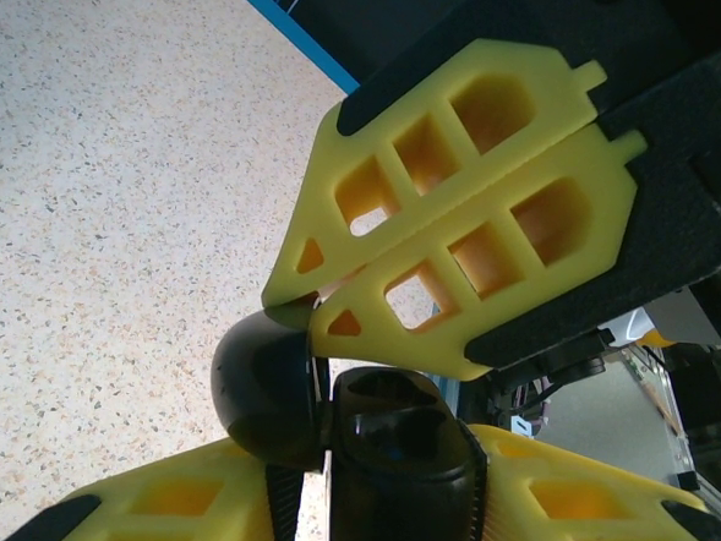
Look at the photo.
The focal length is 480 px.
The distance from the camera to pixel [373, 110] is 7.6 centimetres.
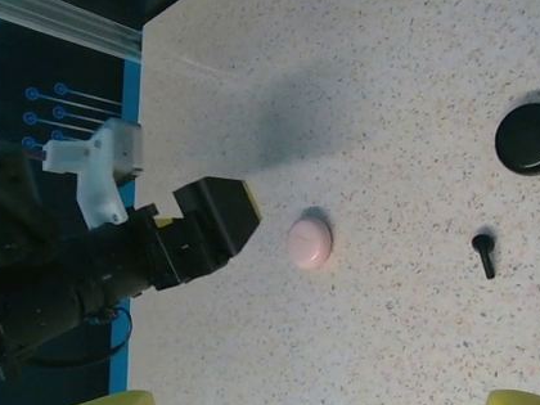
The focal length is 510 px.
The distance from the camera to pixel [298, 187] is 50.9 centimetres.
